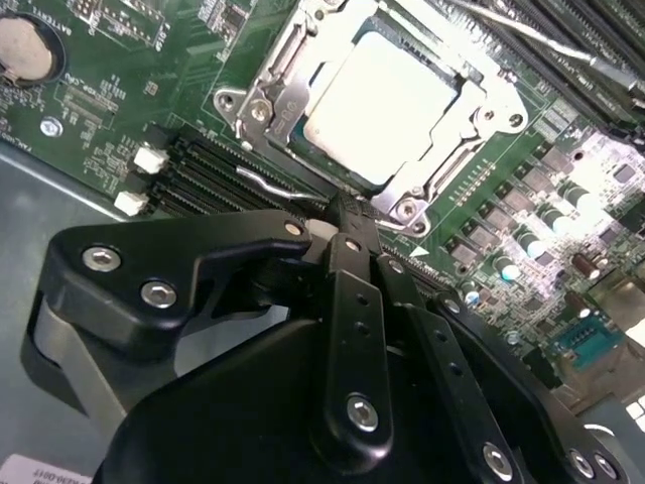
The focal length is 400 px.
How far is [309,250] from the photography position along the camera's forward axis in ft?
0.38

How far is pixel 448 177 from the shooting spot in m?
0.16

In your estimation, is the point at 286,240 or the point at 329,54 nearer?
the point at 286,240

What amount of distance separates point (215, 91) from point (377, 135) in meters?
0.06

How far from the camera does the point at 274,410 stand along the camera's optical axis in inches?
2.51

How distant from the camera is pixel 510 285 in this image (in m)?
0.19

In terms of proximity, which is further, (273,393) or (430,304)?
(430,304)

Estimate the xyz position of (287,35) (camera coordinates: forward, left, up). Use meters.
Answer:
(0.133, 0.011, 0.068)

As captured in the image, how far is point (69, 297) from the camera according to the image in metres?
0.07

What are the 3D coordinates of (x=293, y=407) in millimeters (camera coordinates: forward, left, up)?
(66, 4, -28)

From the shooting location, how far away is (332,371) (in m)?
0.07

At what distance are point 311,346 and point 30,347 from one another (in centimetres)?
5.4

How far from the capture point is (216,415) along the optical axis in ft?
0.19

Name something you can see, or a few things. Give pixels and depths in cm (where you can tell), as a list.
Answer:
- cpu cover (264,90): 14.2 cm
- bent wire locking lever (270,186)

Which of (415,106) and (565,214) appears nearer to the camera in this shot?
(415,106)

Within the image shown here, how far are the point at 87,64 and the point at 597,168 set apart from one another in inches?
7.87

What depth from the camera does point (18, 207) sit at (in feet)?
0.53

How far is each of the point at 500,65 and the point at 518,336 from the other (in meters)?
0.13
